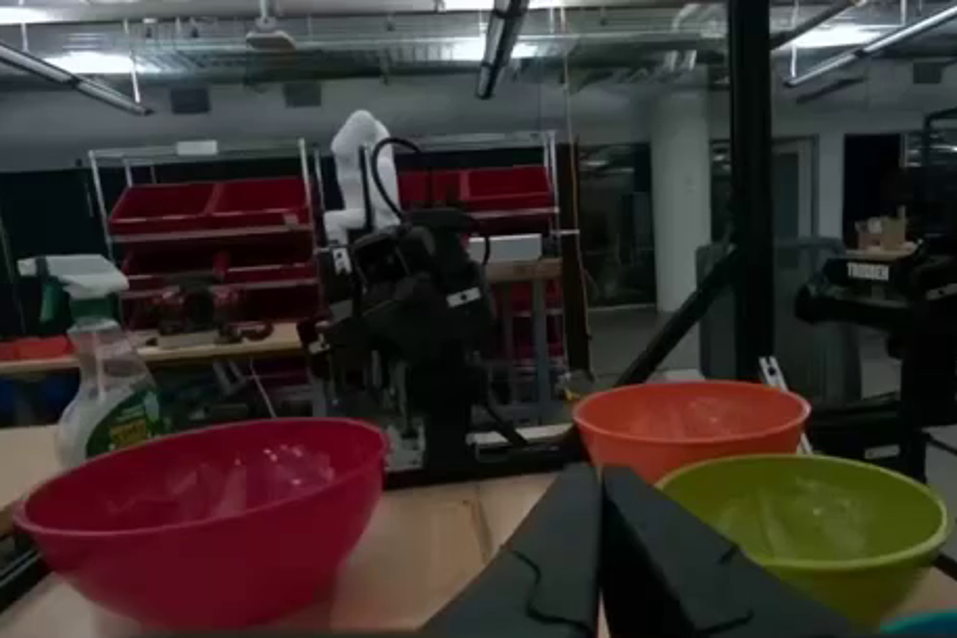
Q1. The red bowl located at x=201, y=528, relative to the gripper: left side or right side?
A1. Should be left.

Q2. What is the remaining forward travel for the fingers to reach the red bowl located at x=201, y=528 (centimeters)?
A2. 25.9 cm ahead.

